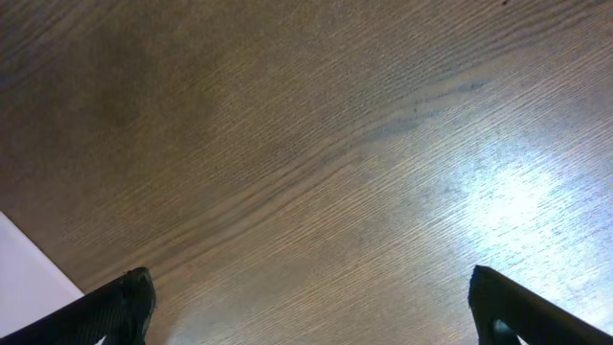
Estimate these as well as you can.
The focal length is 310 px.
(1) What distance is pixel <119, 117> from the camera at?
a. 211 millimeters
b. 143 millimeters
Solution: a.
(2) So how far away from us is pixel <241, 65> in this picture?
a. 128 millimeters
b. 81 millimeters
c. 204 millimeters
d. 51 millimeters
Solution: c.
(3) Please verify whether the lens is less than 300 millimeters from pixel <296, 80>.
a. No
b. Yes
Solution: b.
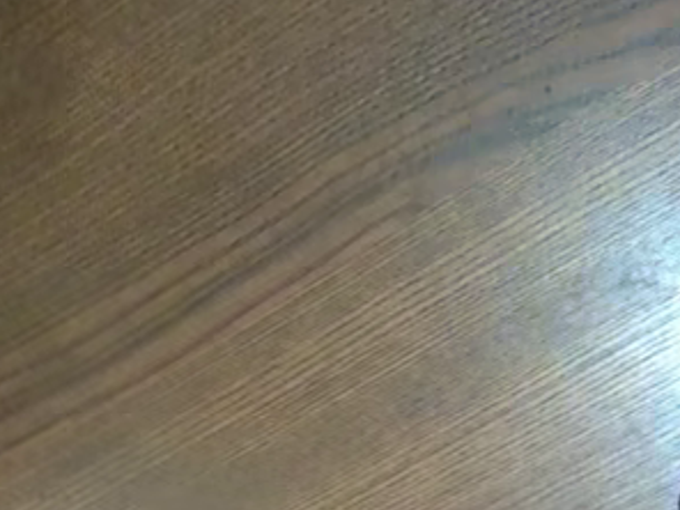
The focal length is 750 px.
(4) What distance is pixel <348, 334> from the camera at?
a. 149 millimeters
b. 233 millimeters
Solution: b.
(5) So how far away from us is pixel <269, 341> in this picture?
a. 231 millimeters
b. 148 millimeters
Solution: a.
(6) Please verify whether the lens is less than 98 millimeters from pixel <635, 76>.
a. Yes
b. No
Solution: b.
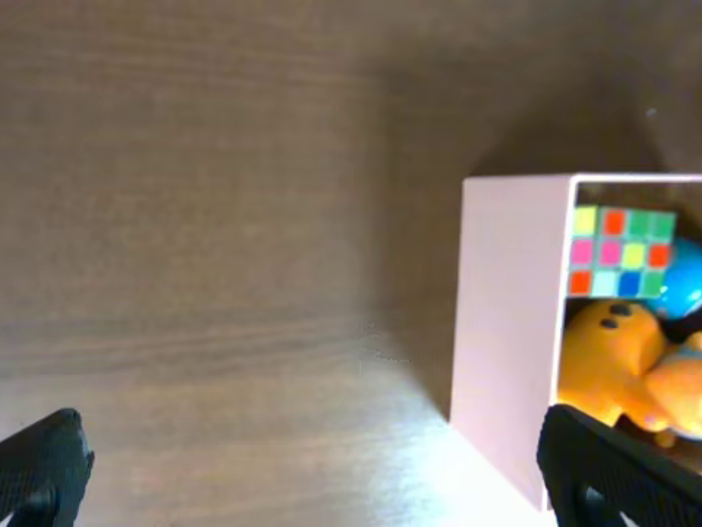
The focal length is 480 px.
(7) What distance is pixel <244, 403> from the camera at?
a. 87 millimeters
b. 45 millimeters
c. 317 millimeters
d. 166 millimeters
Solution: c.
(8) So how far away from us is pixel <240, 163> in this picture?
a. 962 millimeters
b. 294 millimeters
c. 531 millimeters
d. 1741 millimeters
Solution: b.
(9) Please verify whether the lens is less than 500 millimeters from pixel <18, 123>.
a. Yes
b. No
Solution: a.
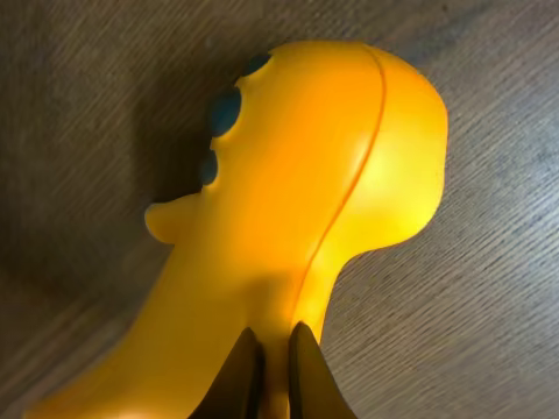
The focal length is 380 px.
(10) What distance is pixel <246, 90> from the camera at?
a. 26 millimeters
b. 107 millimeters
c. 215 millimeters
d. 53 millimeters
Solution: b.
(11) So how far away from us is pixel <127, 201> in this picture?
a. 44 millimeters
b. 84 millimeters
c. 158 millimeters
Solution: c.
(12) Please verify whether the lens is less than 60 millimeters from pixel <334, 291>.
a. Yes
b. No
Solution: b.
